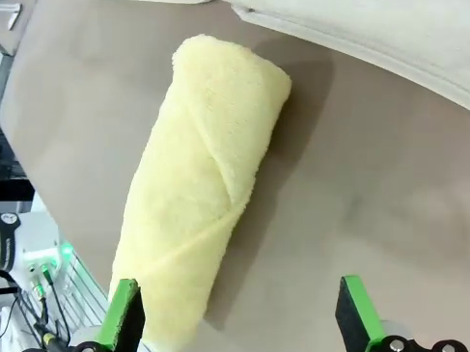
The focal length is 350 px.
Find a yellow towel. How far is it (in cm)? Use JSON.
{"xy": [192, 184], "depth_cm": 21.5}
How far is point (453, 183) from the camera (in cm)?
18.2
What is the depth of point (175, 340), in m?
0.247
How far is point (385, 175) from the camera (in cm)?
20.5
